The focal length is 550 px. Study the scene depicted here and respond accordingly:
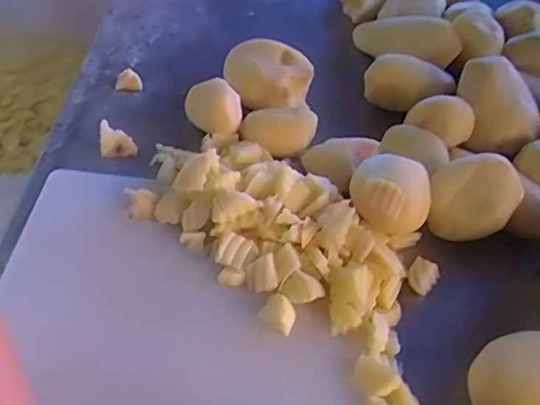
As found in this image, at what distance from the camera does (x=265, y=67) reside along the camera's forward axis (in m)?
0.532

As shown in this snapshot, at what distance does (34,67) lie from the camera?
123.9 centimetres

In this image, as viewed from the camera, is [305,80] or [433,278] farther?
[305,80]

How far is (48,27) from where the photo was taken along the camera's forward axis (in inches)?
49.79

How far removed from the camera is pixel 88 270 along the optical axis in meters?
0.406

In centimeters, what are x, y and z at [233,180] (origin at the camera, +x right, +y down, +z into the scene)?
(-2.8, -1.7, 42.4)

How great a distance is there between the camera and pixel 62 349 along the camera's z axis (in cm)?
37.4

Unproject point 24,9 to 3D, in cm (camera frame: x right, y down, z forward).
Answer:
(-57.5, -45.3, 128.9)

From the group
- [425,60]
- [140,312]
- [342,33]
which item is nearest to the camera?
[140,312]

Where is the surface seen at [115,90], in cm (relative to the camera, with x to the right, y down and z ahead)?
(-15.6, -11.3, 55.5)

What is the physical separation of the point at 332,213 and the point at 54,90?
0.950 meters

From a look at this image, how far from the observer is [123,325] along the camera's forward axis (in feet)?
1.253

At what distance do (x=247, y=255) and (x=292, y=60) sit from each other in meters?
0.218

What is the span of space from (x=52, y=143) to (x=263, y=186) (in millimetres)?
210

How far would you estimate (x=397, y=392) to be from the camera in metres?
0.347

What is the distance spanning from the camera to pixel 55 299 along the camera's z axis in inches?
15.51

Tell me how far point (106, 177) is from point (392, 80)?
294 millimetres

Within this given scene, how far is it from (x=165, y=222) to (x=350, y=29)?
0.378 m

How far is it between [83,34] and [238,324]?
103.8 centimetres

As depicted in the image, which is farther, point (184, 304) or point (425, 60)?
point (425, 60)

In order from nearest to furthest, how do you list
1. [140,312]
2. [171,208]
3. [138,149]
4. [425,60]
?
[140,312] < [171,208] < [138,149] < [425,60]

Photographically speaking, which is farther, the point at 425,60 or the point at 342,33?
the point at 342,33

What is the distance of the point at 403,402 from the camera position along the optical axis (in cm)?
34.5
